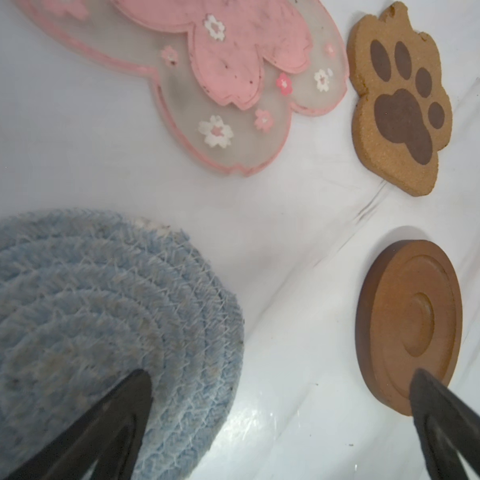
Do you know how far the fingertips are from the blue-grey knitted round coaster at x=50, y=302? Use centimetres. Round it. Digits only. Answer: 8
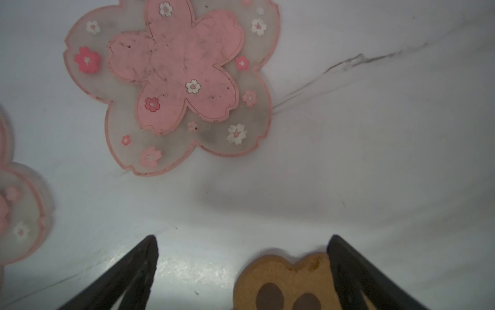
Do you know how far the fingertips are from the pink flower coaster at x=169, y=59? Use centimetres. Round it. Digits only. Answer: 13
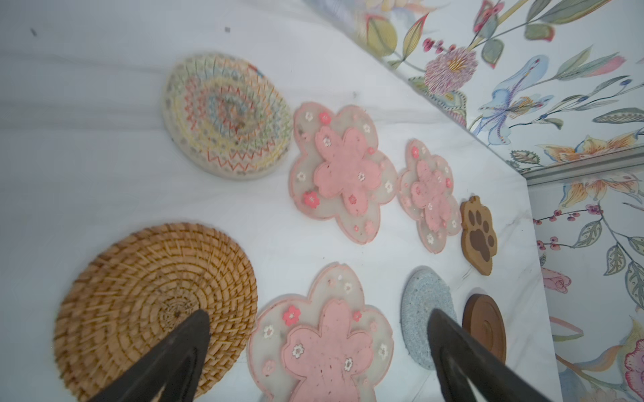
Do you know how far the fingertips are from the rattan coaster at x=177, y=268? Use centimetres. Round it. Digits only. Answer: 11
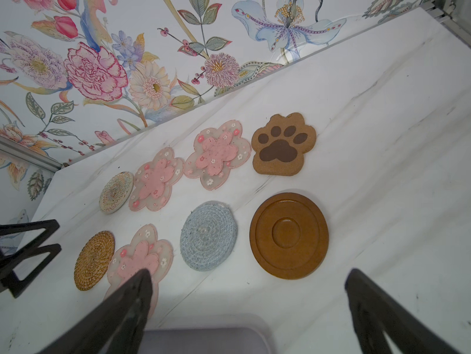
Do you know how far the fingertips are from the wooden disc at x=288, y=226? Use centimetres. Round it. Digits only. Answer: 20
